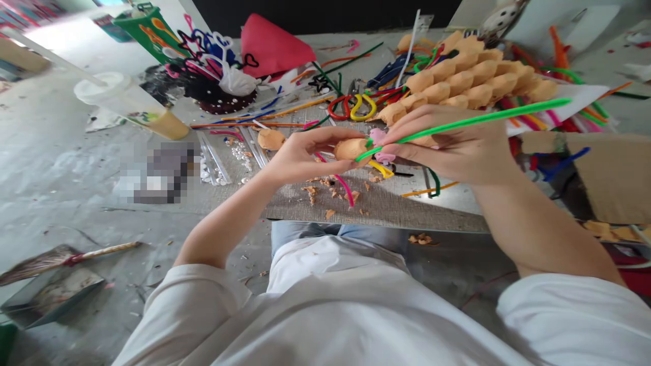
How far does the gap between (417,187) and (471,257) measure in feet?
4.180

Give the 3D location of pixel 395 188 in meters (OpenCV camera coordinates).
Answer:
(0.140, 0.011, 0.289)

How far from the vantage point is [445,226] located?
0.839 ft

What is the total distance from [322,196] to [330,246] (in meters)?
0.224

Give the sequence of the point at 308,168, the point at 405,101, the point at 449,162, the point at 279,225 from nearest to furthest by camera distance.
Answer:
the point at 449,162, the point at 308,168, the point at 405,101, the point at 279,225

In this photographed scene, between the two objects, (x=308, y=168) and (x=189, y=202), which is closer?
(x=308, y=168)

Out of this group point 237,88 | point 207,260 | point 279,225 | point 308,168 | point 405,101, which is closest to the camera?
point 308,168

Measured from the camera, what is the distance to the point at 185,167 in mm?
355

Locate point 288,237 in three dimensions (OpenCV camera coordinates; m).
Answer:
(-0.095, 0.229, 0.526)

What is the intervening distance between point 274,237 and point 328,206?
39.1 centimetres

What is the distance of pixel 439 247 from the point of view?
1.041 m

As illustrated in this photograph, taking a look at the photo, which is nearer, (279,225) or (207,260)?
(207,260)

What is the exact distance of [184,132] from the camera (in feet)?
1.242

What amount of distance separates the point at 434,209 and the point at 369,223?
114 millimetres

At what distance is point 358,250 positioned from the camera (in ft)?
1.366

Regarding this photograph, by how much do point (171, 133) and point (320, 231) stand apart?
53.9 centimetres

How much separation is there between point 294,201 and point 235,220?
10.1cm

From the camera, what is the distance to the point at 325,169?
0.185 m

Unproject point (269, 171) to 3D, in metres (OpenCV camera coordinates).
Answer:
(-0.062, -0.023, 0.203)

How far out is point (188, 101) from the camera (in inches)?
17.63

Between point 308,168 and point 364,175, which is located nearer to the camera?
point 308,168

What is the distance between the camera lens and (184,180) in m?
0.354

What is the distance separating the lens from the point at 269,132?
290 millimetres
